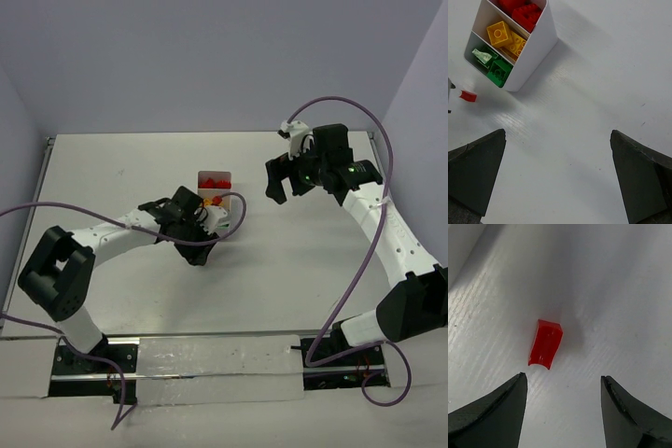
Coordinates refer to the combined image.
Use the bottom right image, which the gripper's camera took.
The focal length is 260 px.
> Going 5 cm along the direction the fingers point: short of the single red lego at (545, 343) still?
No.
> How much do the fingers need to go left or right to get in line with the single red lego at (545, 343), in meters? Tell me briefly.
Measured left/right from the fingertips, the single red lego at (545, 343) sits 0.013 m left.
